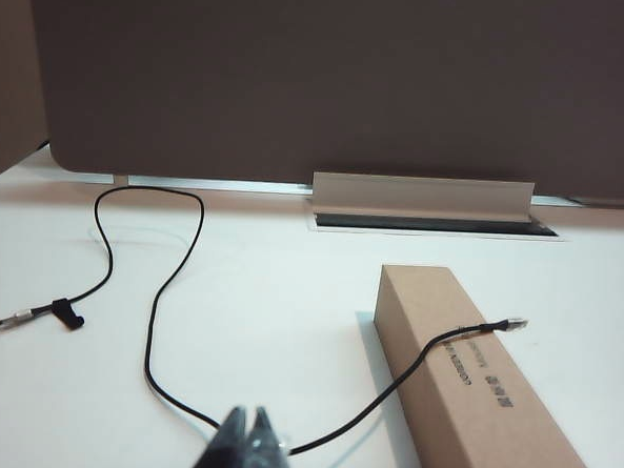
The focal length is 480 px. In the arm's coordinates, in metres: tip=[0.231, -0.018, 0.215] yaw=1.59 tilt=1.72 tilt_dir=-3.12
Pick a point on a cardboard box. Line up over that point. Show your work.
Cardboard box: pixel (477, 392)
Where the gripper would land: below the picture
Error right in the picture ~ 0.130 m
Error up in the picture ~ 0.177 m
Picture right, in the arm's axes = (cos(yaw), sin(yaw)) = (cos(1.59), sin(1.59)) = (-0.019, 1.000)
Picture up, in the arm's axes = (-sin(yaw), cos(yaw)) = (-1.000, -0.019)
Move = error right * picture right + error up * picture up = 0.130 * (-0.019, 1.000) + 0.177 * (-1.000, -0.019) = (-0.179, 0.127) m
Goal = tip + move = (0.231, -0.018) + (-0.179, 0.127) = (0.052, 0.109) m
Length of the move = sqrt((-0.179)**2 + 0.127**2) = 0.219 m
Lined up to begin with (within 0.02 m)? 0.219 >= 0.02, so no
